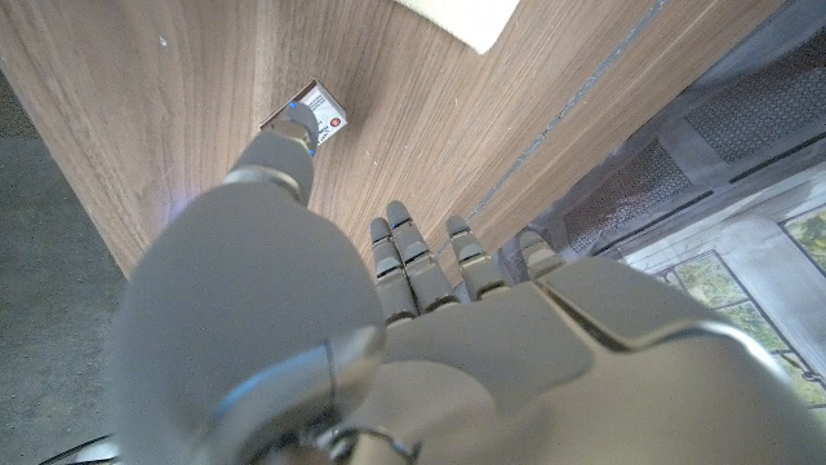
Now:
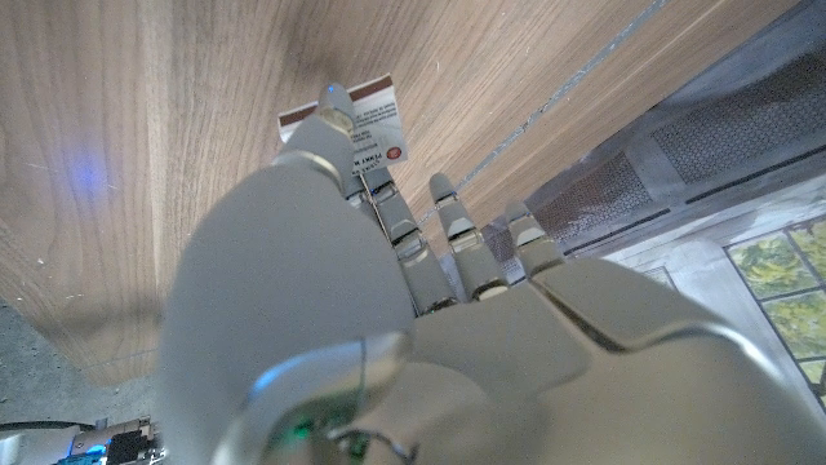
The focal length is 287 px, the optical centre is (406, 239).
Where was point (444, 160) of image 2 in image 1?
[472, 175]
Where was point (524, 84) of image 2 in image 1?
[537, 99]
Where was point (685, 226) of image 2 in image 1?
[732, 206]
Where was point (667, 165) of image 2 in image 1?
[705, 147]
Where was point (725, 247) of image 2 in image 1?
[781, 222]
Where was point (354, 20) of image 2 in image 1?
[388, 85]
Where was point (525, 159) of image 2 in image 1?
[553, 161]
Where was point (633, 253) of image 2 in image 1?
[678, 240]
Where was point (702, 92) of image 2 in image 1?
[735, 68]
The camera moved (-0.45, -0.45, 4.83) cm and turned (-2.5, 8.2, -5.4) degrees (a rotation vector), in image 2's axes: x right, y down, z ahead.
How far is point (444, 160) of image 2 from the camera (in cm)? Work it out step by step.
In image 1: (472, 175)
Lens distortion: small
Without the rotation = (472, 175) rotated by (2.5, -8.2, 5.4) degrees = (437, 168)
Disparity in y = 168 - 160 = 8 px, too small to triangulate
Depth ≈ 35.7 cm
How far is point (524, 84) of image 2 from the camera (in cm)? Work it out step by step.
In image 1: (537, 99)
Lens distortion: small, but non-square pixels can throw off triangulation
Depth ≈ 28.8 cm
